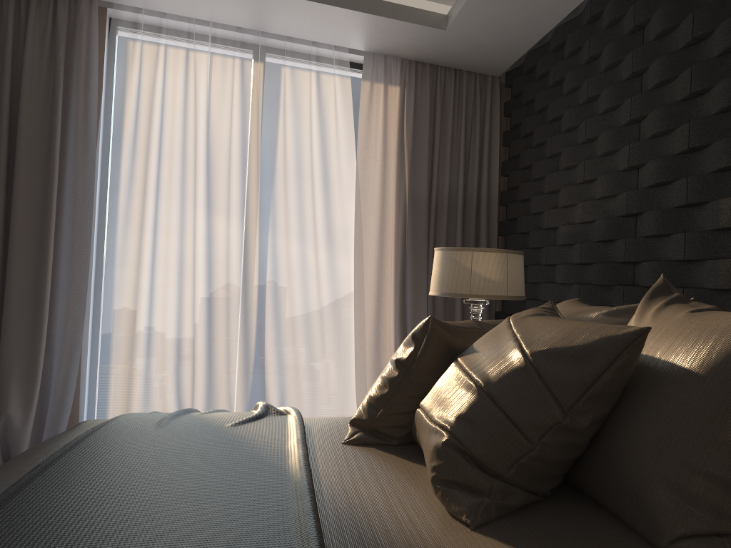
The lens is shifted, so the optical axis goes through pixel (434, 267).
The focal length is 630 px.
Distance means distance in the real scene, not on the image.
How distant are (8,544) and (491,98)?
3.80 meters

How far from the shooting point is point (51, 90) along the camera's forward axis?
327 cm

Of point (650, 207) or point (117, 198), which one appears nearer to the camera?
point (650, 207)

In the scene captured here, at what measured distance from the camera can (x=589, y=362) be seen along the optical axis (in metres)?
1.25

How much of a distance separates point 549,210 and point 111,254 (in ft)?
7.85

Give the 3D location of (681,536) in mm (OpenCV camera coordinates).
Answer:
(425, 464, 1082)

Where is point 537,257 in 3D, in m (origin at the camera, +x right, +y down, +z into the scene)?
(0.59, -0.06, 3.61)

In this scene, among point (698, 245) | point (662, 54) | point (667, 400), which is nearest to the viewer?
point (667, 400)

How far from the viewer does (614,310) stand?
5.73 ft

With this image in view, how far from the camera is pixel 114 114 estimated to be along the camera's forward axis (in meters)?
3.41

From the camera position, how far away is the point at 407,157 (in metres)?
4.00

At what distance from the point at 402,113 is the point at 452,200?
66 cm

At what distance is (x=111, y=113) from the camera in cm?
341

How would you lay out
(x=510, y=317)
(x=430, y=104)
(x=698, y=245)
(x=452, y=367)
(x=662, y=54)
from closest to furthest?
(x=452, y=367), (x=510, y=317), (x=698, y=245), (x=662, y=54), (x=430, y=104)

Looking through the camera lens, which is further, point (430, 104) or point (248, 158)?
point (430, 104)

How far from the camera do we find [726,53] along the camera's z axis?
2.12 m

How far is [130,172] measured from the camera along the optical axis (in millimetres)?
3444

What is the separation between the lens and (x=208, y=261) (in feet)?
11.9

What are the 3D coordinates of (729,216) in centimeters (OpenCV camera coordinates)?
(95, -16, 202)

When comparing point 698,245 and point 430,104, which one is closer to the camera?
point 698,245

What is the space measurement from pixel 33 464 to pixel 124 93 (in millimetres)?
2489

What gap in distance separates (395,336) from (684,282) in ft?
6.94

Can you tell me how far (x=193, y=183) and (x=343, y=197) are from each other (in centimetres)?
87
